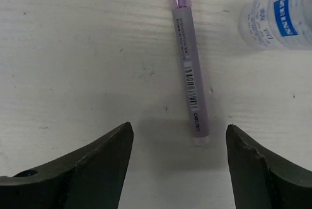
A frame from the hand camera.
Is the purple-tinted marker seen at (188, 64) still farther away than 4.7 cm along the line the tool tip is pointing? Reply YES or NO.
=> NO.
